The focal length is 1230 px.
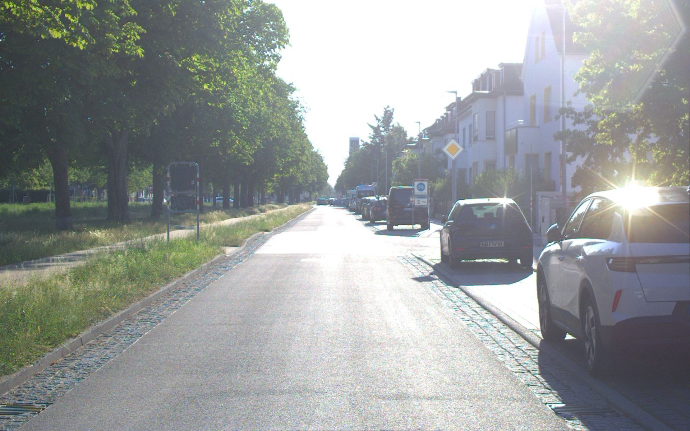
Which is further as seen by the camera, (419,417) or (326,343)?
(326,343)

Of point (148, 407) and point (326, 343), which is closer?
point (148, 407)

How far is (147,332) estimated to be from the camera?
1428cm

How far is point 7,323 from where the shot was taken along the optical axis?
12741mm

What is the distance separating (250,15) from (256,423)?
135 ft

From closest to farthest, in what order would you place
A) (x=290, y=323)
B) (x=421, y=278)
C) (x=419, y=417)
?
(x=419, y=417) < (x=290, y=323) < (x=421, y=278)

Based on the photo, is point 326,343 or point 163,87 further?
point 163,87

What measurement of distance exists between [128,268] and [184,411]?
43.6 feet

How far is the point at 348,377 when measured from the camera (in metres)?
10.7

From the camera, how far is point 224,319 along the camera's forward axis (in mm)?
15611

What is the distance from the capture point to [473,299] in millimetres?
19285

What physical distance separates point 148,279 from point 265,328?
6.12 metres

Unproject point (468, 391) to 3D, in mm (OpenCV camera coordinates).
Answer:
(1041, 1483, 10186)

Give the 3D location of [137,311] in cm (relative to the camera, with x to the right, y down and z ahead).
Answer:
(-269, 132, 1619)

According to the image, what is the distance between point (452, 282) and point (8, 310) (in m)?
10.7

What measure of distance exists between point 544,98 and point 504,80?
63.4 feet

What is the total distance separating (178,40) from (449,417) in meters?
29.3

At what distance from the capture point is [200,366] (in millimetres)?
11414

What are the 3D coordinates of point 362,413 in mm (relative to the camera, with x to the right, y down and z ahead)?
(142, 1462, 8966)

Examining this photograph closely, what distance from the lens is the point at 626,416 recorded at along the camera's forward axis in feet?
30.4

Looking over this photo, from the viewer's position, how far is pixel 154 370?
11.2 m

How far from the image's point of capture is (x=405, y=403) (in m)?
9.50

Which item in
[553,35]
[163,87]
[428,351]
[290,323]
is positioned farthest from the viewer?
[553,35]
